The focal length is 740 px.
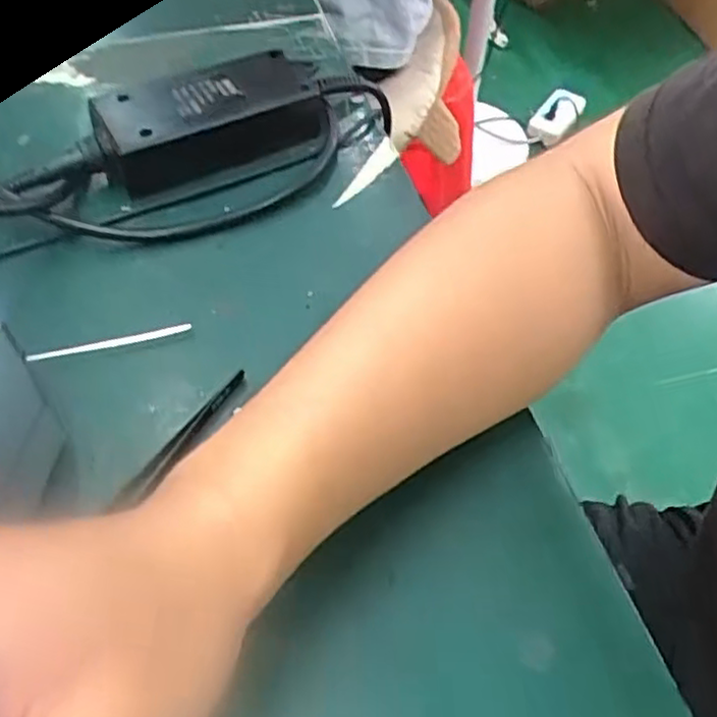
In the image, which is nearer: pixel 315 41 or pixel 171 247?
pixel 171 247

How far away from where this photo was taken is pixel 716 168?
27.6 cm

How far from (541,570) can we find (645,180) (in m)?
0.163

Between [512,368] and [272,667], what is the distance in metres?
0.147

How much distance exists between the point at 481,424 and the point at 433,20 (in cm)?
68.7

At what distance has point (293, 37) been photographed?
48.3 centimetres

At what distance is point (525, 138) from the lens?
1.579m

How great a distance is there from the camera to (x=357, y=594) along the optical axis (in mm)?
273

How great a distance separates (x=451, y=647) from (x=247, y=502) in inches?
4.33

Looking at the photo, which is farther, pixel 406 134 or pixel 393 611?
pixel 406 134

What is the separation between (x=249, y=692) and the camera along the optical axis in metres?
0.252

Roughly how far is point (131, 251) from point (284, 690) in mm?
224

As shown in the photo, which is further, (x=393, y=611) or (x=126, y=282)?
(x=126, y=282)

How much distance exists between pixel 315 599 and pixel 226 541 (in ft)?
0.265

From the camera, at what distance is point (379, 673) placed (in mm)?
262

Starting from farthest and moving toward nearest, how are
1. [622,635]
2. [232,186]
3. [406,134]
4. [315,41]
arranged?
[406,134], [315,41], [232,186], [622,635]

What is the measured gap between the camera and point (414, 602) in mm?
276

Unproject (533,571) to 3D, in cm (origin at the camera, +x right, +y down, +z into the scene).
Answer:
(6.8, 8.3, 28.6)

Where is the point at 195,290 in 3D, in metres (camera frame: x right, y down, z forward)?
(-0.080, -0.033, 0.359)

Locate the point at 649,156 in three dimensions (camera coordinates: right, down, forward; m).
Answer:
(0.117, -0.082, 0.297)

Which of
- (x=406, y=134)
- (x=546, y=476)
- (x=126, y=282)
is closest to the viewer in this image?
(x=546, y=476)

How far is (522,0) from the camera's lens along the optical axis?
71.07 inches

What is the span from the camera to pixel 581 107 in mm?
1634
